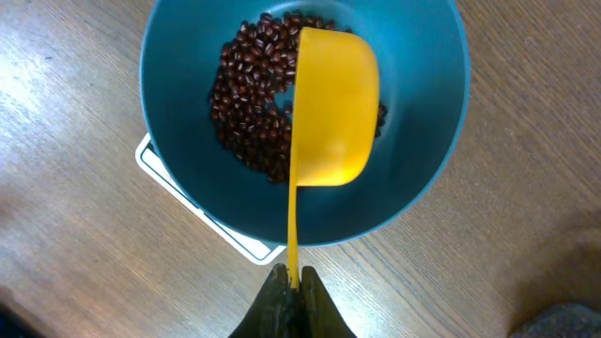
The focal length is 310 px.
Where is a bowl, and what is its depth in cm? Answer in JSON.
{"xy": [423, 141], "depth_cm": 17.9}
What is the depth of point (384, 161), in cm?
20.9
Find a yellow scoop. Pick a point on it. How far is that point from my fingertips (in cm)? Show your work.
Where the fingertips would meet: pixel (297, 280), depth: about 9.5 cm
Yellow scoop: pixel (333, 104), depth: about 10.4 cm
Forward = object depth - fingertip depth = 10.4 - 9.5 = 0.9 cm
Right of the fingertips: about 1.2 cm
Down from the fingertips: about -5.6 cm
Total distance = sqrt(forward^2 + right^2 + down^2) = sqrt(0.9^2 + 1.2^2 + (-5.6)^2) = 5.8 cm
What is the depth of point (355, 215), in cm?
18.8
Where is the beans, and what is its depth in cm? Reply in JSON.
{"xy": [249, 94], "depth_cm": 21.3}
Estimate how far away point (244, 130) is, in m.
0.219
